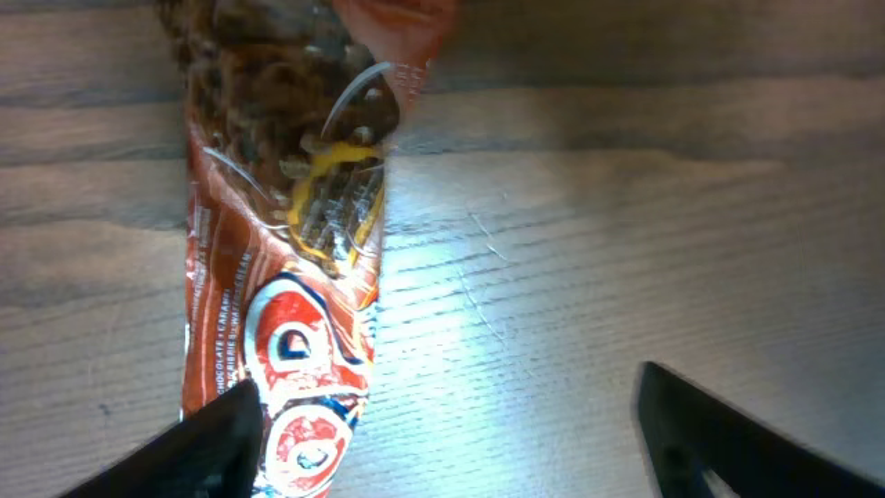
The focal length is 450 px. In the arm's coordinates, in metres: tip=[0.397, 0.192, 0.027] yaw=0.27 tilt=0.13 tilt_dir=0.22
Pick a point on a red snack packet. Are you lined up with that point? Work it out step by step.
Red snack packet: pixel (306, 68)
Where the gripper would land: (421, 315)
Error right in the picture ≈ -0.020 m
Error up in the picture ≈ 0.067 m
Picture right, in the arm's axes = (cos(yaw), sin(yaw)) = (cos(0.27), sin(0.27)) = (0.964, 0.267)
Picture up, in the arm's axes = (-sin(yaw), cos(yaw)) = (-0.267, 0.964)
Move = error right · picture right + error up · picture up = -0.020 · (0.964, 0.267) + 0.067 · (-0.267, 0.964) = (-0.037, 0.059) m
Target = tip + move = (0.397, 0.192) + (-0.037, 0.059) = (0.360, 0.251) m
Length of the move = √((-0.037)² + 0.059²) = 0.070 m
Lined up (within 0.02 m)? 0.070 ≥ 0.02, so no
